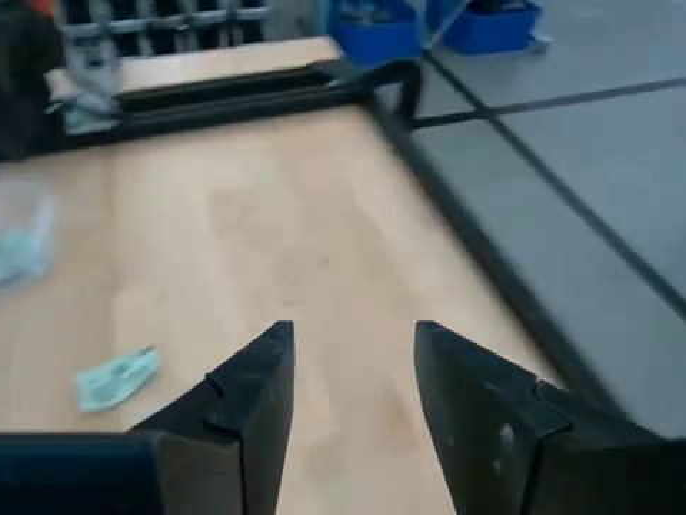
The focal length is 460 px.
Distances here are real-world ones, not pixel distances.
| point x=388, y=20 to point x=110, y=382 dist | 2521 mm |
| point x=345, y=118 depth (from camera) | 553 mm |
| closer one (point x=388, y=20, point x=110, y=382) | point x=110, y=382 |
| more distant: point x=302, y=32 or point x=93, y=339 | point x=302, y=32 |
| camera proximity point x=378, y=136 vs point x=682, y=40 | point x=378, y=136 |
| Euclidean distance point x=378, y=136 to point x=345, y=118 | 51 mm |
